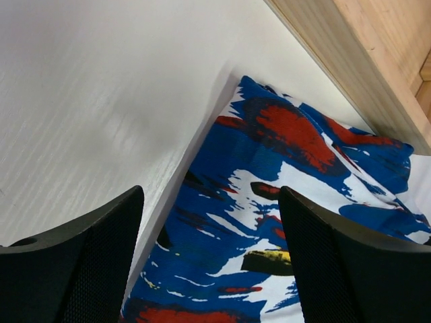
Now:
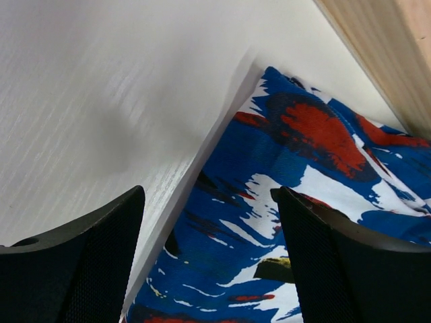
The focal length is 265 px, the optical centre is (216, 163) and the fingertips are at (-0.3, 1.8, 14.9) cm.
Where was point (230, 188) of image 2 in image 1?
[214, 184]
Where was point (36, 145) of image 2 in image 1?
[39, 148]
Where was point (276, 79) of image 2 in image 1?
[251, 86]
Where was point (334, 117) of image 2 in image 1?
[302, 117]
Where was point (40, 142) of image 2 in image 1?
[43, 146]
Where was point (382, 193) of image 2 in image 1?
[353, 186]
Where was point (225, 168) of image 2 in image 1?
[210, 166]
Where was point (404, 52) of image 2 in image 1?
[360, 61]
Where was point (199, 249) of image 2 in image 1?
[189, 241]
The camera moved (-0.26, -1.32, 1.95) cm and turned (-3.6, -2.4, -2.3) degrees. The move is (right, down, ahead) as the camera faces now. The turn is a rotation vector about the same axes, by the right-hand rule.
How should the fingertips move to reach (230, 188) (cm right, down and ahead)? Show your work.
In image 1: (214, 184)
Lens distortion: small
Without the rotation = (214, 184) rotated by (3.6, 2.4, 2.3) degrees = (225, 167)
Shift in y = 167 - 188 = -21 px
Pixels from centre = 167 - 163 = 4 px
Depth = (focal length * move down - pixels from centre * move ahead) / shift = (265 * (-1.32) - 4 * 1.95) / (-21) = (-349.8 - 7.8) / (-21) = -357.6 / (-21) = 17.0 cm
Right of the camera = (x - centre x) * depth / focal length = (230 - 216) * 17.0 / 265 = 0.9 cm
Down from the camera = (y - centre y) * depth / focal length = (188 - 163) * 17.0 / 265 = 1.6 cm
From the fingertips = (right, down, depth) - fingertips = (0.9, 1.6, 17.0) - (-0.3, 1.8, 14.9) = (1.2, -0.2, 2.1) cm
Is that point where the fingertips would close? maybe
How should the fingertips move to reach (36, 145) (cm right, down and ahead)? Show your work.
In image 1: (39, 148)
Lens distortion: small
Without the rotation = (39, 148) rotated by (3.6, 2.4, 2.3) degrees = (55, 125)
Shift in y = 125 - 145 = -20 px
Pixels from centre = 125 - 163 = -38 px
Depth = (focal length * move down - pixels from centre * move ahead) / shift = (265 * (-1.32) - (-38) * 1.95) / (-20) = (-349.8 - (-74.1)) / (-20) = -275.7 / (-20) = 13.8 cm
Right of the camera = (x - centre x) * depth / focal length = (36 - 216) * 13.8 / 265 = -9.4 cm
Down from the camera = (y - centre y) * depth / focal length = (145 - 163) * 13.8 / 265 = -0.9 cm
From the fingertips = (right, down, depth) - fingertips = (-9.4, -0.9, 13.8) - (-0.3, 1.8, 14.9) = (-9.1, -2.7, -1.1) cm
Is that point where the fingertips would close? no
